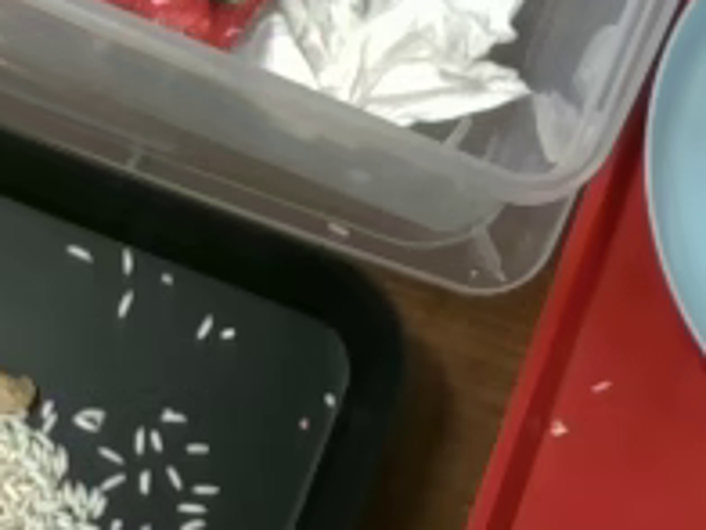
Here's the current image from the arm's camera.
- Depth to the point at x=322, y=106, please. Report lengths in centimetres.
- 24.4 cm.
- What is the distance between the camera and the point at x=41, y=293, in centimetres?
- 32.4 cm.
- Depth to the point at x=135, y=319, please. Report lengths in centimetres.
- 32.5 cm.
